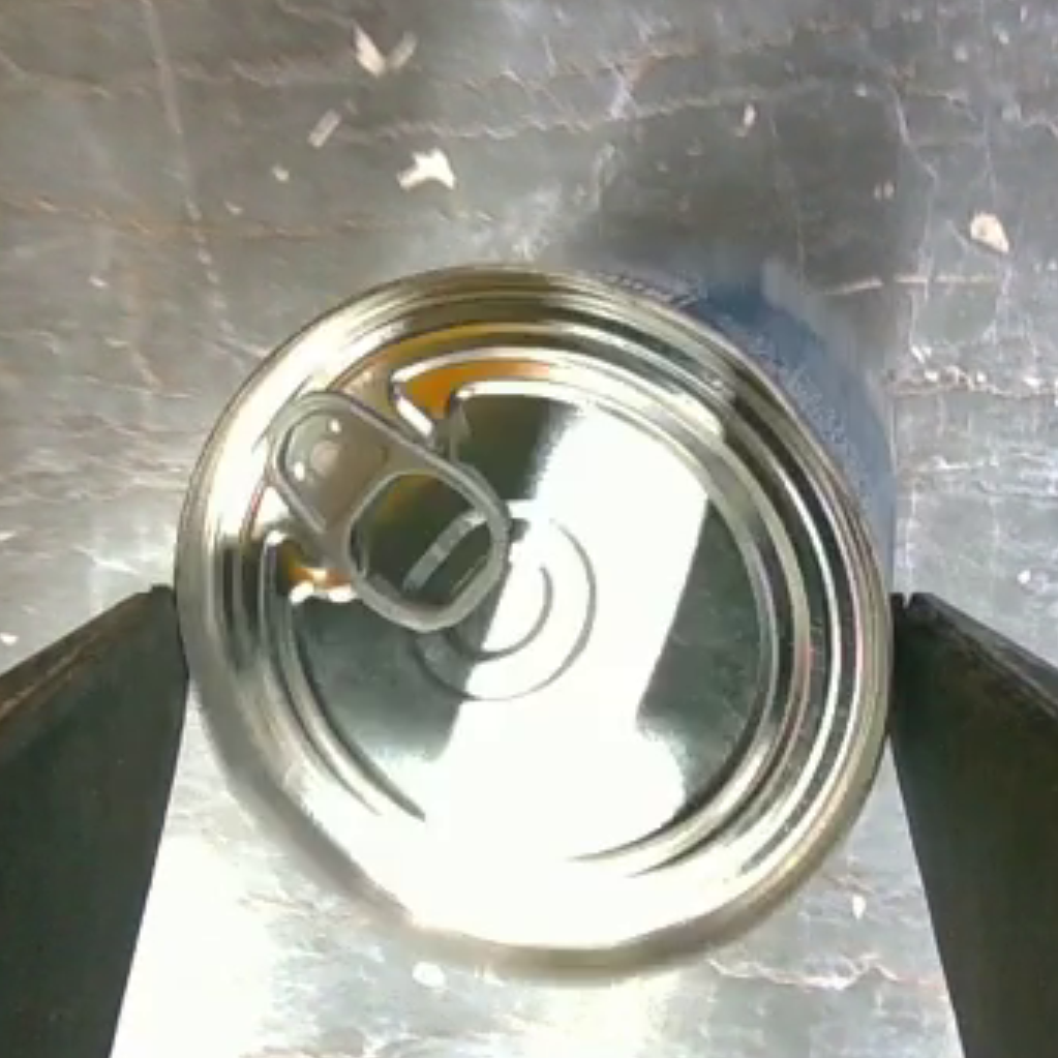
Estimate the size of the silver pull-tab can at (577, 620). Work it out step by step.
Actual size: about 8.1 cm
Opposite edges: (184, 620), (888, 620)
Size in the image = 888 - 184 = 704 px
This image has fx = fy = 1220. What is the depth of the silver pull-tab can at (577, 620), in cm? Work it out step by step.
Depth = focal length * actual size / size in the image = 1220 * 8.1 / 704 = 14.0 cm
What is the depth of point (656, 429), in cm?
13.4
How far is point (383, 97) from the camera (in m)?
0.240
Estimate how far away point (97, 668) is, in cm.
11.7
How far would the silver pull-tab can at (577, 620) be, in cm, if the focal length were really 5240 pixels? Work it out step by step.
Depth = focal length * actual size / size in the image = 5240 * 8.1 / 704 = 60.3 cm
